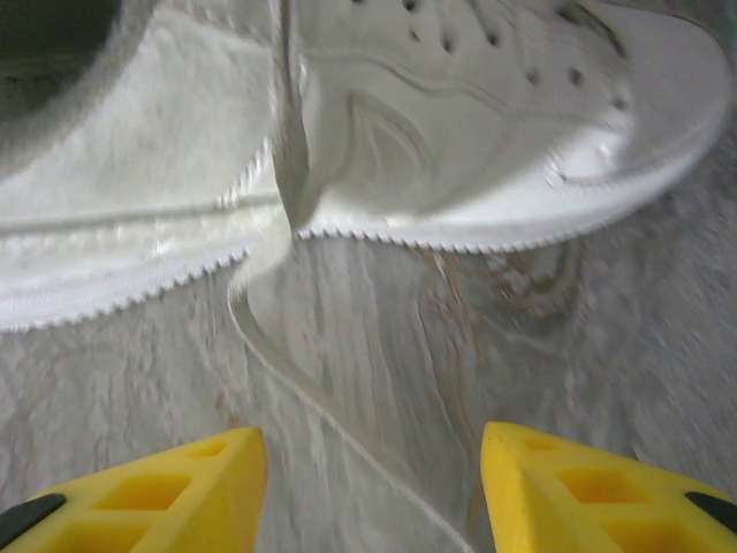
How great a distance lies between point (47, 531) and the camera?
0.187 ft

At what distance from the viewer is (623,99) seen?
0.118 m

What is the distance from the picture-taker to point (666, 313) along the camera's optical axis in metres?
0.183

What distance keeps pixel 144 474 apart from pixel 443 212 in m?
0.091

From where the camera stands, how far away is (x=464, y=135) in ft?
0.343

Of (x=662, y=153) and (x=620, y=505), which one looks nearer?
(x=620, y=505)

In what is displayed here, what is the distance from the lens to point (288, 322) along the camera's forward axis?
155mm

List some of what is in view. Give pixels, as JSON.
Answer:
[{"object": "slack lace", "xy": [302, 398]}]

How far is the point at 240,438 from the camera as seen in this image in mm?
84

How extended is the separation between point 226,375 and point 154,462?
0.242 feet

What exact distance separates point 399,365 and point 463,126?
0.087m

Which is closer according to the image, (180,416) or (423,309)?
(180,416)

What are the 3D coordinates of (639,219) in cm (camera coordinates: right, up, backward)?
(11.6, 2.5, -19.2)

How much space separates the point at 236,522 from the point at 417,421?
8.8 cm

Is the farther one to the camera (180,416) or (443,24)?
(180,416)

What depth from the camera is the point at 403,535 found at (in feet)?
0.478

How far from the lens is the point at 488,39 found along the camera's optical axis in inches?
3.98

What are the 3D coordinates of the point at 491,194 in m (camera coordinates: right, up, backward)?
(0.032, 0.022, -0.120)
